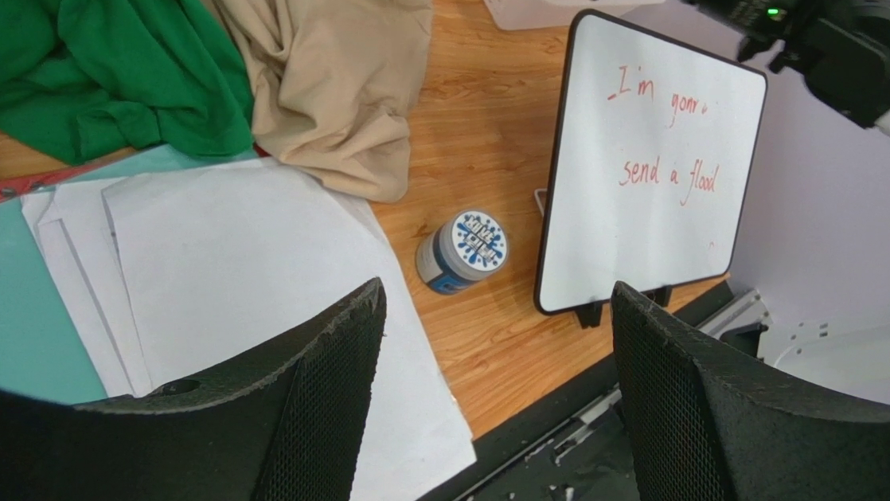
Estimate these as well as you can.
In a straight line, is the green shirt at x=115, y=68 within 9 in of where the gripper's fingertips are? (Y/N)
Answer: N
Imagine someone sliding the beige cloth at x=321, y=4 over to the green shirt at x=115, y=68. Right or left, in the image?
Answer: Left
